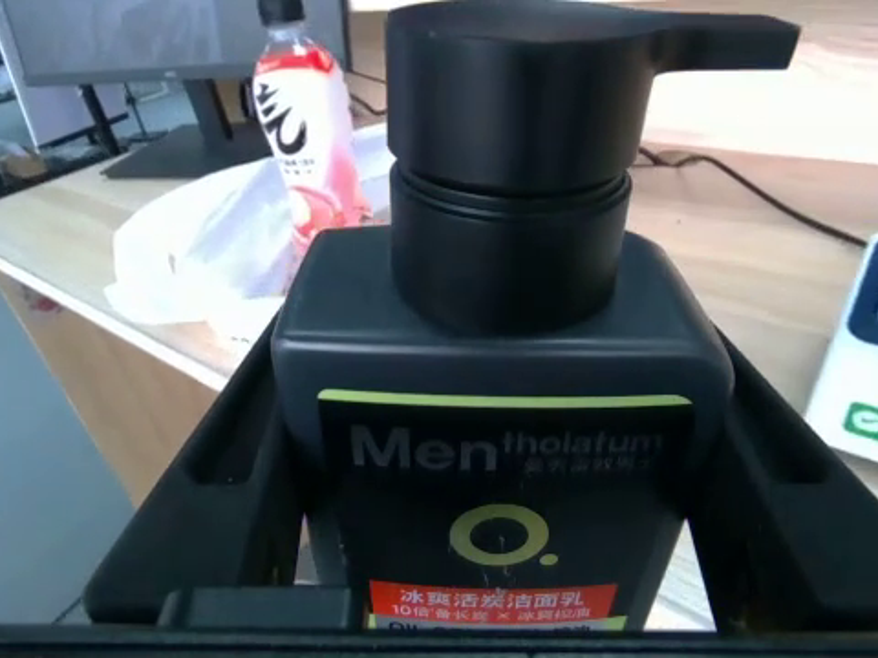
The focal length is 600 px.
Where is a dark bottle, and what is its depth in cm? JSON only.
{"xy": [505, 375], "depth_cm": 8.2}
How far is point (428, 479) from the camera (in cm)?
9.1
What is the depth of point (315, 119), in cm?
40.3
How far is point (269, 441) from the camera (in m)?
0.09
